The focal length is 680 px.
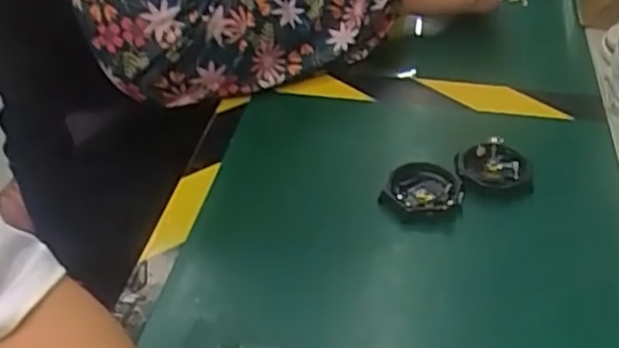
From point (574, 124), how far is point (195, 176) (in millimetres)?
285

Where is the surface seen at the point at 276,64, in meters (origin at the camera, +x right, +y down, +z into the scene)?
(-0.022, -0.084, 0.534)

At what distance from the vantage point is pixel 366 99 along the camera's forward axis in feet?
1.758

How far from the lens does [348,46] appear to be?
55.2 centimetres

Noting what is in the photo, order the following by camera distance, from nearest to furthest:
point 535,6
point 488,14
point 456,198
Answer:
1. point 456,198
2. point 488,14
3. point 535,6

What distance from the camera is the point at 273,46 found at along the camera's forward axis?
0.527 m

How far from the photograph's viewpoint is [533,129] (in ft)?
1.660

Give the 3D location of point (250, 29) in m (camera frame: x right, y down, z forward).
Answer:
(-0.040, -0.106, 0.517)

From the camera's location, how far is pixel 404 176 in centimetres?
46.0

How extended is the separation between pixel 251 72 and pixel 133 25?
0.285 feet

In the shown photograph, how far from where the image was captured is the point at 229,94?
0.531m

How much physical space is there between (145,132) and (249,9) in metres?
0.174

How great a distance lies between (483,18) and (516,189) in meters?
0.213

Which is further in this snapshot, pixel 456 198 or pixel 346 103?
pixel 346 103

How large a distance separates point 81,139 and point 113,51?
0.685 ft

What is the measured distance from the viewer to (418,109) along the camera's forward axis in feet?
1.742

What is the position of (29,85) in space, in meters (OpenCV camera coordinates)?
(-0.254, -0.082, 0.684)

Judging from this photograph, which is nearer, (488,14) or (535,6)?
(488,14)

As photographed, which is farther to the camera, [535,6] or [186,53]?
[535,6]

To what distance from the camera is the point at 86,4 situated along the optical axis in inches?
19.69

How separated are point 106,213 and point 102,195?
0.023 metres

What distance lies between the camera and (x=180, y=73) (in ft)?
1.683

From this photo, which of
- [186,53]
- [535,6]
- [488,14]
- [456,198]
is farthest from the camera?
[535,6]
